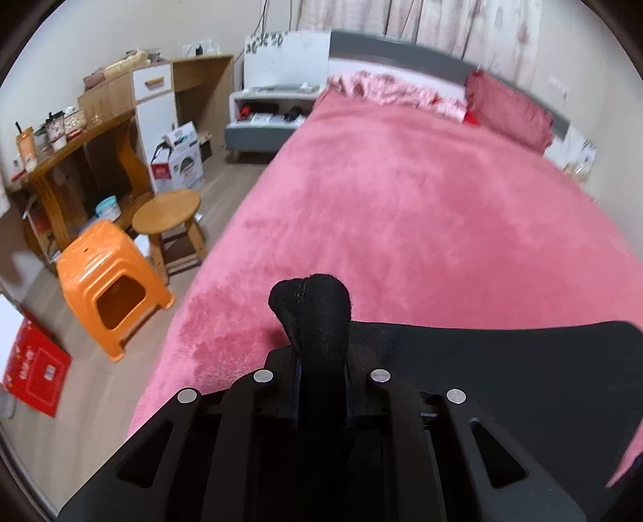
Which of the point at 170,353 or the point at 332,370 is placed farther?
the point at 170,353

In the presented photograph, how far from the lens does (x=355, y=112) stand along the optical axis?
0.619m

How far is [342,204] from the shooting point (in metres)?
0.262

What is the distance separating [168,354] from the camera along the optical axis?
147 mm

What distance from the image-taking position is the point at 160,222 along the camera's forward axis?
24.33 inches

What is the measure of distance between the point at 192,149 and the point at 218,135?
68.4 cm

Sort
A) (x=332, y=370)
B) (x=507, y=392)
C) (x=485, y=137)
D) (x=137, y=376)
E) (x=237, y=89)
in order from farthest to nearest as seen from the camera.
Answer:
(x=237, y=89) → (x=485, y=137) → (x=137, y=376) → (x=507, y=392) → (x=332, y=370)

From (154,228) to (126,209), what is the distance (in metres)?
0.406

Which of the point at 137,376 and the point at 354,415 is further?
the point at 137,376

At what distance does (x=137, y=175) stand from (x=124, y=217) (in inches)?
7.85

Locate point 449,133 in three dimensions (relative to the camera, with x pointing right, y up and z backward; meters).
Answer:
(0.401, 0.420, -0.613)

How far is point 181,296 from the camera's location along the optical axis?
70.1cm

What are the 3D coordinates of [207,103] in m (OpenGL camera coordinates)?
(-0.829, 1.204, -1.382)

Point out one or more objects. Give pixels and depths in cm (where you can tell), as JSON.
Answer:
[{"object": "orange plastic stool", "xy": [109, 281], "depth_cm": 45.1}, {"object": "red box", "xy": [36, 374]}, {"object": "round wooden stool", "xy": [169, 209], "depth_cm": 66.3}, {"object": "cluttered wooden desk", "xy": [80, 137]}]

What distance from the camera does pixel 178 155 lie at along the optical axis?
3.002 feet

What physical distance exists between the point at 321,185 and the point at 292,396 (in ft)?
0.852

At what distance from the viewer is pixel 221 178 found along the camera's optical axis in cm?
125.7

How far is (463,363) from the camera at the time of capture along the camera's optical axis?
0.453 feet
